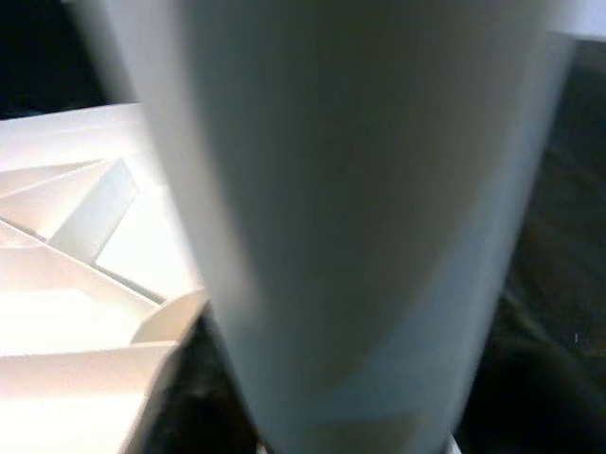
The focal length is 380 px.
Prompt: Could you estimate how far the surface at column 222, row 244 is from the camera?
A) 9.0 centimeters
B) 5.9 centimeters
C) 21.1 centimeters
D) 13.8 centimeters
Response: B

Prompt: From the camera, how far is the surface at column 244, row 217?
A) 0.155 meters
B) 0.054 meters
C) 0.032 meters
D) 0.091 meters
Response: B

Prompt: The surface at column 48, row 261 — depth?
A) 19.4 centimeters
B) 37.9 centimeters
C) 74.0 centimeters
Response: A

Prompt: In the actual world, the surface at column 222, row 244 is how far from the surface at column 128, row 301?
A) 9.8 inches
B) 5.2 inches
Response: B

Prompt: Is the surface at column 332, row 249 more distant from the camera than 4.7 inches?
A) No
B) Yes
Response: A

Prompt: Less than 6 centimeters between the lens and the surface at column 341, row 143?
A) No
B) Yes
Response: B

